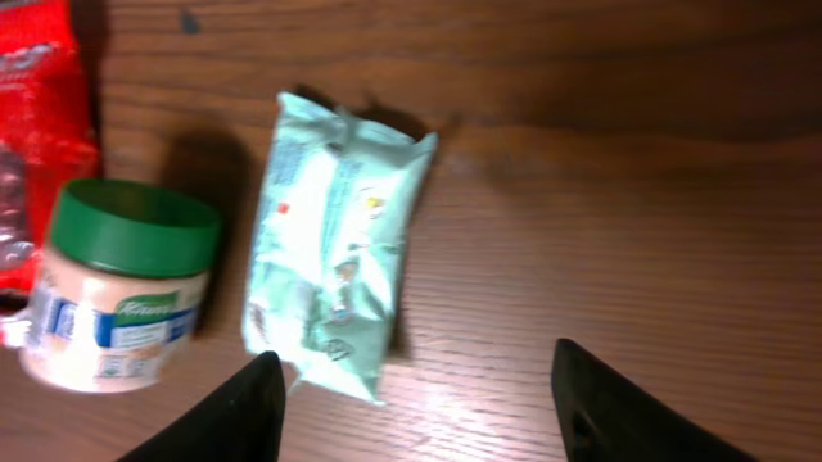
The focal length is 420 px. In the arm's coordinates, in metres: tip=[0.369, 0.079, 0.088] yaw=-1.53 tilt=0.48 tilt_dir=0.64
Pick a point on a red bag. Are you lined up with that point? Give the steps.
Red bag: pixel (49, 154)
Spot straight below the gripper: (468, 299)
Offset right in the picture ≈ -0.221 m
Offset up in the picture ≈ 0.068 m
Picture right, in the arm's axes = (cos(yaw), sin(yaw)) = (cos(-1.53), sin(-1.53)) = (0.041, -0.999)
Picture up, in the arm's axes = (-sin(yaw), cos(yaw)) = (0.999, 0.041)
Move = offset right × picture right + offset up × picture up = -0.221 × (0.041, -0.999) + 0.068 × (0.999, 0.041) = (0.059, 0.224) m
Goal = tip + move = (0.369, 0.079) + (0.059, 0.224) = (0.428, 0.303) m
Distance to move = √(0.059² + 0.224²) = 0.232 m
Lined up (within 0.02 m)? 0.232 ≥ 0.02, so no
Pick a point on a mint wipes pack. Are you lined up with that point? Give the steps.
Mint wipes pack: pixel (347, 164)
Spot straight below the gripper: (468, 299)
Offset right in the picture ≈ -0.046 m
Offset up in the picture ≈ 0.058 m
Picture right, in the arm's axes = (cos(yaw), sin(yaw)) = (cos(-1.53), sin(-1.53)) = (0.041, -0.999)
Picture up, in the arm's axes = (-sin(yaw), cos(yaw)) = (0.999, 0.041)
Move = offset right × picture right + offset up × picture up = -0.046 × (0.041, -0.999) + 0.058 × (0.999, 0.041) = (0.056, 0.048) m
Goal = tip + move = (0.369, 0.079) + (0.056, 0.048) = (0.425, 0.127) m
Distance to move = √(0.056² + 0.048²) = 0.074 m
Lined up (within 0.02 m)? 0.074 ≥ 0.02, so no
